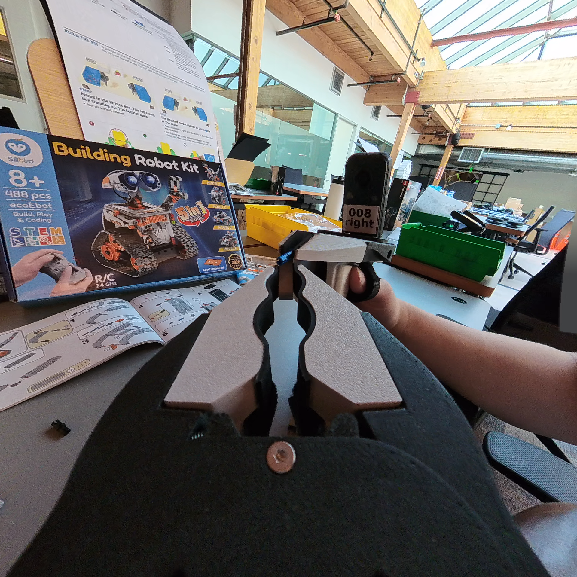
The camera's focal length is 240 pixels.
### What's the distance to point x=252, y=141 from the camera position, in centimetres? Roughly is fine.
Roughly 182 cm from the viewpoint.

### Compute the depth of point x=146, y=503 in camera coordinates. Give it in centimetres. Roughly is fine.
About 4 cm from the camera.

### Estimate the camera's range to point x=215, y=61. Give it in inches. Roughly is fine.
The depth is 148 in.

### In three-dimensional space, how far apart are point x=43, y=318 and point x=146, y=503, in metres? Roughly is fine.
0.39 m or so.

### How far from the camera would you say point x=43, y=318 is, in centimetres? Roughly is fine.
Looks like 31 cm.

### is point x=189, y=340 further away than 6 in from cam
No

